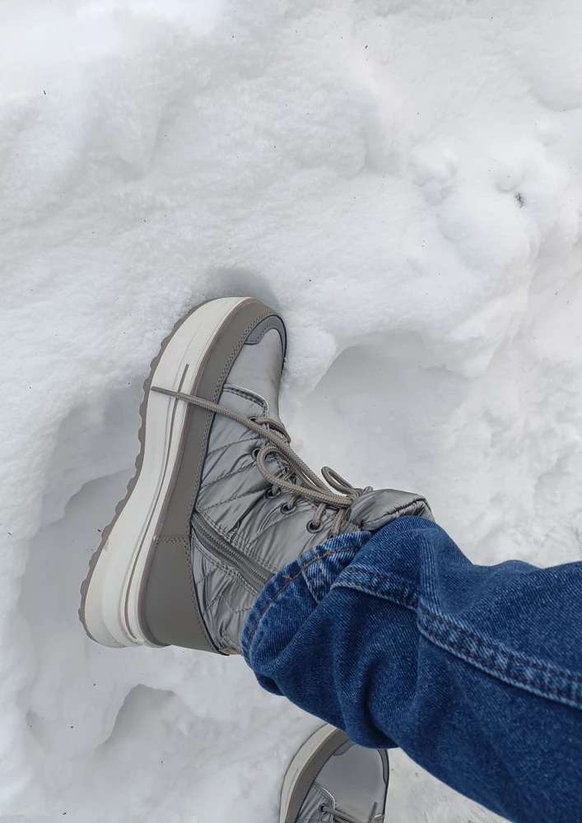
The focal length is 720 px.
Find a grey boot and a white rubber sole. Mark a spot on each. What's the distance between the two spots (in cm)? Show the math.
Grey boot: pixel (216, 490), depth ~ 56.6 cm
White rubber sole: pixel (148, 482), depth ~ 57.9 cm
Offset across the image ~ 5.6 cm
Depth offset = 57.9 - 56.6 = 1.3 cm
Total distance = sqrt(offset across the image**2 + depth offset**2) = sqrt(5.6**2 + 1.3**2) = 5.7 cm
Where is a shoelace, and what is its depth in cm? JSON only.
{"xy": [290, 462], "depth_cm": 57.2}
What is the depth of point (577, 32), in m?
0.623
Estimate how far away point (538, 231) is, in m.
0.630
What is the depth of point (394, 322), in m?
0.613
